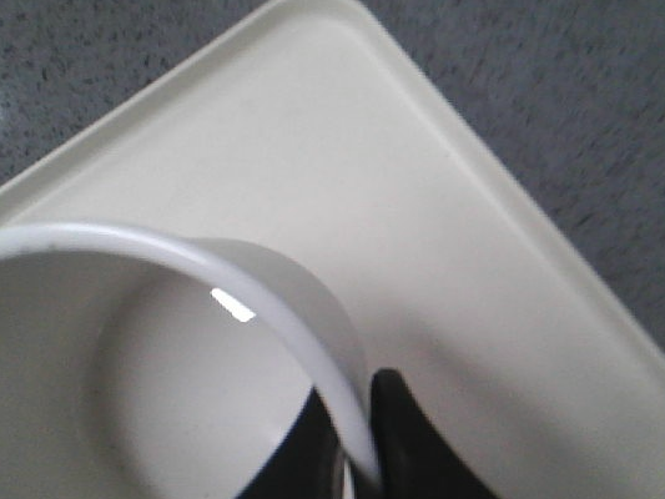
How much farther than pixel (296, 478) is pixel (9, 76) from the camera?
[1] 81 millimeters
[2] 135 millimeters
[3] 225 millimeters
[3]
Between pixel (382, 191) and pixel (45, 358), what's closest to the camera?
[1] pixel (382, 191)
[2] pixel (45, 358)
[2]
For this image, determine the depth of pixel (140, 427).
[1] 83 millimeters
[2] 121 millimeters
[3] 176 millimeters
[3]
